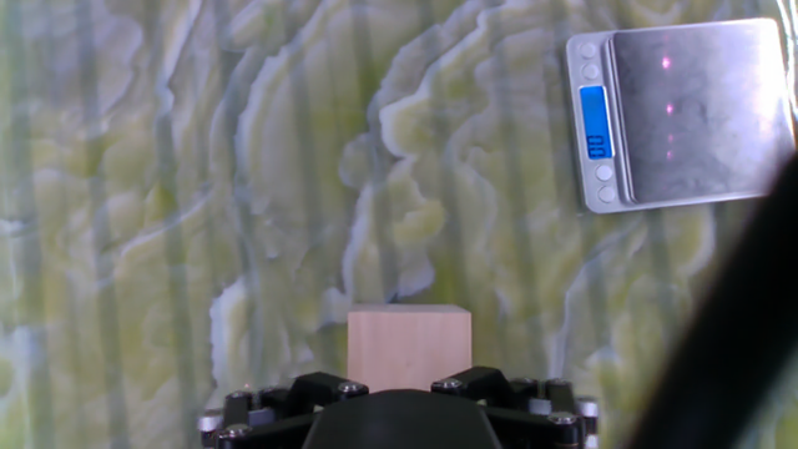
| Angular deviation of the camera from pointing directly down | 5 deg |
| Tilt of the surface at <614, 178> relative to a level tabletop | 6 deg |
